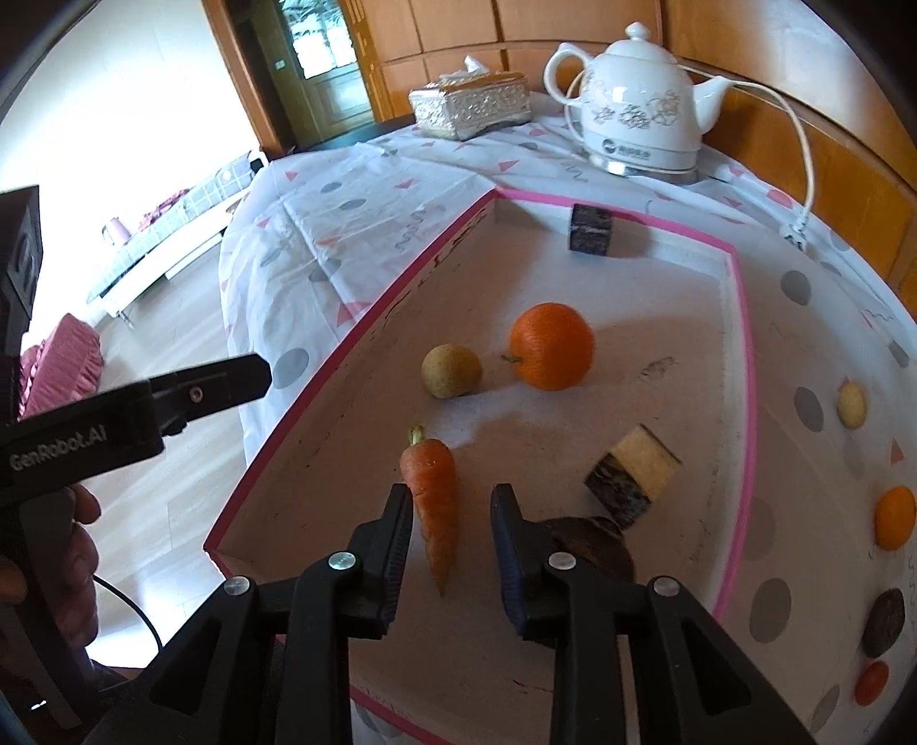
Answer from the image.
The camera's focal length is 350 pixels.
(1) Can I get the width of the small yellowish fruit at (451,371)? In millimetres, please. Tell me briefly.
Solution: The small yellowish fruit at (451,371) is roughly 27 mm across.
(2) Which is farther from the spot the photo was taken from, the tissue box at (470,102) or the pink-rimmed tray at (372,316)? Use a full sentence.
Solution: When the tissue box at (470,102) and the pink-rimmed tray at (372,316) are compared by camera distance, the farther is the tissue box.
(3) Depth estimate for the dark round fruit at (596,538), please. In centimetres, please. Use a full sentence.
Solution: Measured from the camera, the dark round fruit at (596,538) is 10.1 cm away.
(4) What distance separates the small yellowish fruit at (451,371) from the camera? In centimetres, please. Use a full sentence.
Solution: The small yellowish fruit at (451,371) sits 15.3 cm from the camera.
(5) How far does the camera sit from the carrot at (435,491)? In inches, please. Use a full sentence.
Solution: The carrot at (435,491) has a depth from the camera of 5.0 in.
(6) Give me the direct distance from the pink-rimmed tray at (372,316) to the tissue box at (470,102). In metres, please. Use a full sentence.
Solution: The distance from the pink-rimmed tray at (372,316) to the tissue box at (470,102) is 0.455 m.
